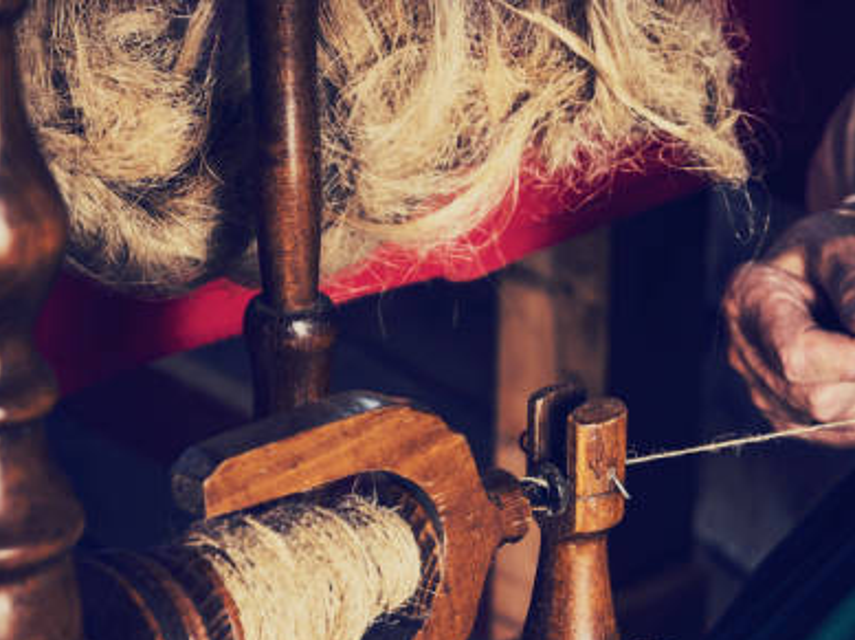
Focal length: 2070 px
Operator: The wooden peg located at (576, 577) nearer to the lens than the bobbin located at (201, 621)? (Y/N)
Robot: N
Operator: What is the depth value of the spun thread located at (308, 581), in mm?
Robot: 803 mm
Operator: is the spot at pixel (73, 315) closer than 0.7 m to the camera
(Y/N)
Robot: N
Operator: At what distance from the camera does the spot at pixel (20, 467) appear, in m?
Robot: 0.735 m
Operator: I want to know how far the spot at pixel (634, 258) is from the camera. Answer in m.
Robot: 1.443 m
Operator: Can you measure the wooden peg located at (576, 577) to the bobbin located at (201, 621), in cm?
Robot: 18.7 cm
